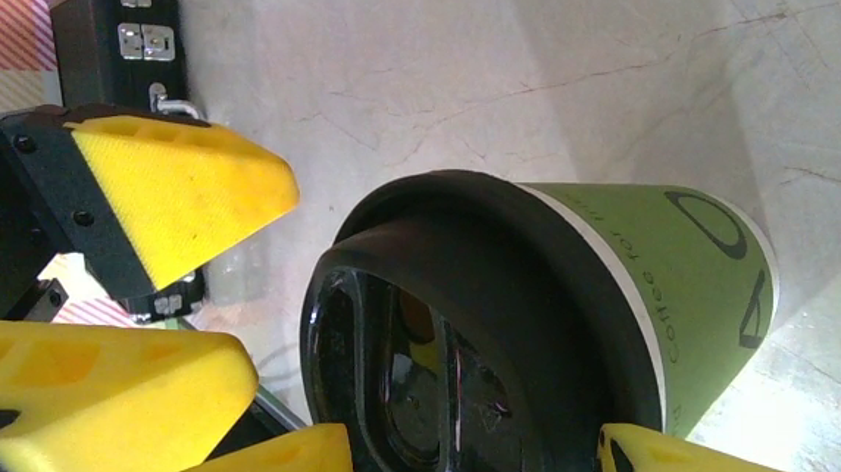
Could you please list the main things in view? Lidded cup, yellow gripper fingers, black case with metal latches
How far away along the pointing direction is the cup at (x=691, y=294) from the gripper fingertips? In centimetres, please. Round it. 4 cm
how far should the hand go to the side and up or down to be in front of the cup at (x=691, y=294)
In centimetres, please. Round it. right: 5 cm, then up: 1 cm
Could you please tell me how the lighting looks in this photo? The scene is well lit overall, with soft shadows and a bright patch in the lower right corner.
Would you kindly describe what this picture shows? A green paper coffee cup with a black lid is seen on a pale, cracked-looking surface, with yellow gripper fingers and a black case with metal latches nearby.
